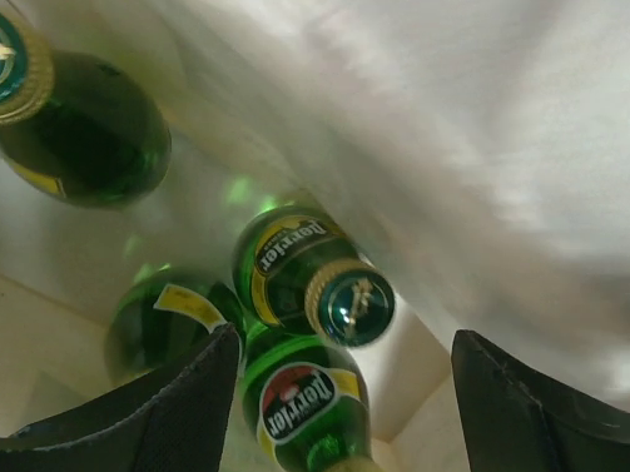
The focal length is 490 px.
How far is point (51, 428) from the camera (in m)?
0.07
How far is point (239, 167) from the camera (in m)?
0.31
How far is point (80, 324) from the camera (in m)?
0.28
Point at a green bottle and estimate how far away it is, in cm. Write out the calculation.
Location: (82, 134)
Edge pixels: (19, 174), (78, 54)
Apparent size = sqrt((78 - 19)**2 + (174 - 54)**2) = 134 px
True size ~ 5.1 cm
Depth = focal length * true size / apparent size = 490 * 5.1 / 134 = 18.6 cm
